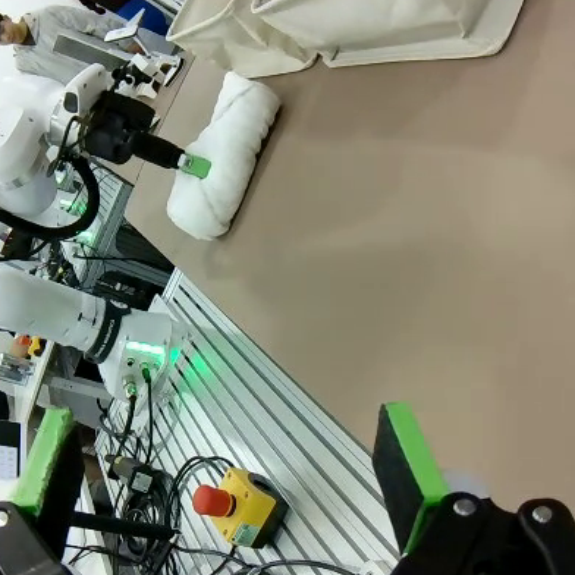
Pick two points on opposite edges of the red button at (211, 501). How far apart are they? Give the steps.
True size ≈ 4.8 cm
Opposite edges: (194, 498), (233, 506)
Size in the image = sqrt((233 - 194)^2 + (506 - 498)^2) = 40 px
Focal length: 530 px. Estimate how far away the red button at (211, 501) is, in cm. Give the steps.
Depth = focal length * true size / size in the image = 530 * 4.8 / 40 = 63.6 cm
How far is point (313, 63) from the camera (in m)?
0.632
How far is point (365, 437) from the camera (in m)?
0.368
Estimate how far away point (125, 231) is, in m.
2.048
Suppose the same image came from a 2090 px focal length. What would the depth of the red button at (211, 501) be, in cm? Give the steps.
Depth = focal length * true size / size in the image = 2090 * 4.8 / 40 = 250.8 cm
